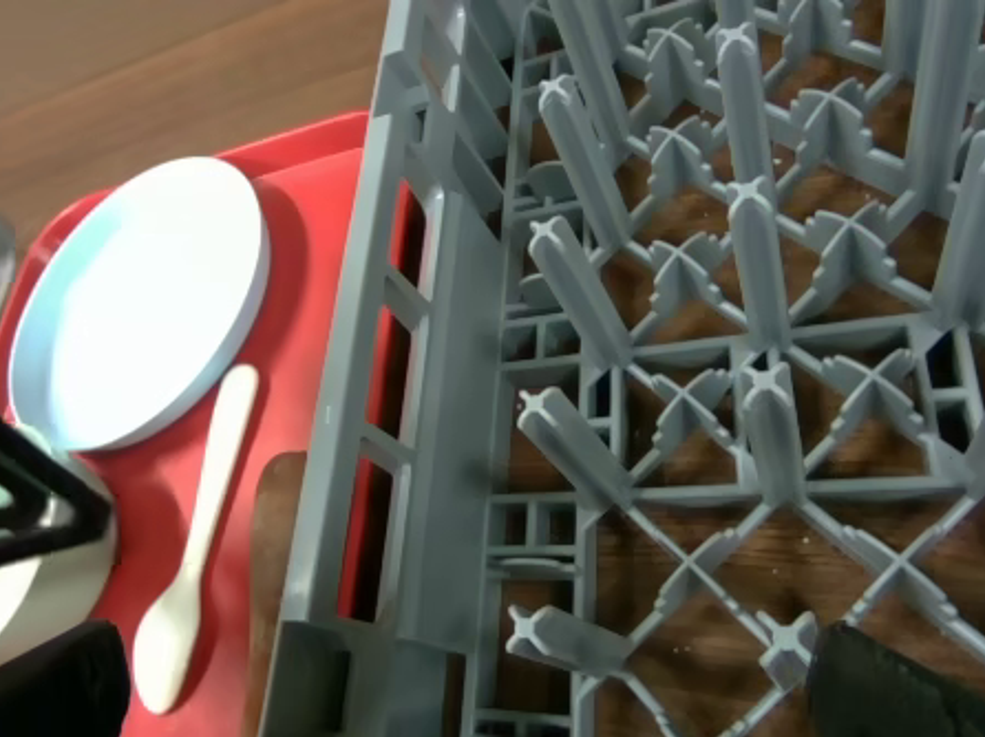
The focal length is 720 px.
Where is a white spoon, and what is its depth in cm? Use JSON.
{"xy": [168, 629], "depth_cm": 30.9}
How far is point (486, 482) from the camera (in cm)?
25.7
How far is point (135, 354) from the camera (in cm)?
39.4
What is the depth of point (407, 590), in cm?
21.0
